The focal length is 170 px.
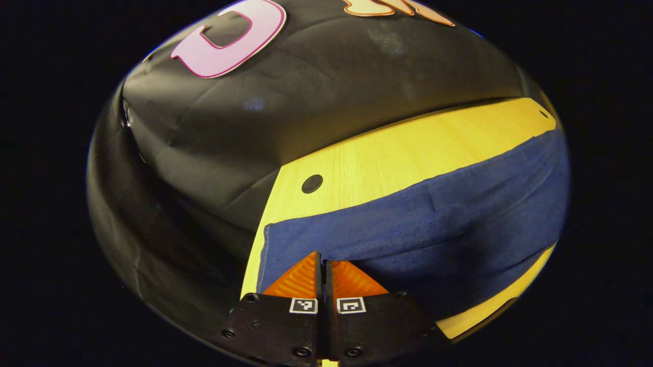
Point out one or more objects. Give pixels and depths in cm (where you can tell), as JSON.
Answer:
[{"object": "jeans", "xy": [418, 224]}, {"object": "counter", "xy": [408, 148], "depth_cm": 28.6}]

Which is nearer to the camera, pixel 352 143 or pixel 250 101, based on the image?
pixel 250 101

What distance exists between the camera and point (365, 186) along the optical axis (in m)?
0.278

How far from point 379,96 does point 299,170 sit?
293 mm

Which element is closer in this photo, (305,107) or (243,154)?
(305,107)

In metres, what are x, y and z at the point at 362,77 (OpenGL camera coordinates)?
(0.074, 0.256, -0.258)

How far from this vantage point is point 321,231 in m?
0.240

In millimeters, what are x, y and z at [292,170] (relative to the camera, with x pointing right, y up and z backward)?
(-97, 52, -451)

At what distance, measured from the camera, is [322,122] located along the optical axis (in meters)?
0.364

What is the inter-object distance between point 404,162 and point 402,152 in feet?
0.109

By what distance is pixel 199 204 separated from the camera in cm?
50.6

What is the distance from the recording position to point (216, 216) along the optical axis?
1.799ft

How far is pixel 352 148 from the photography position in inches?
14.79

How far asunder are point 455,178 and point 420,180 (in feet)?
0.203

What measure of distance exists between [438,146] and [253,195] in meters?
0.590

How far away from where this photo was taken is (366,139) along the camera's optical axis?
1.230ft

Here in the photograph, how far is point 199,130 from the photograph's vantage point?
0.326m

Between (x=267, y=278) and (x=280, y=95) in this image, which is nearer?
(x=267, y=278)
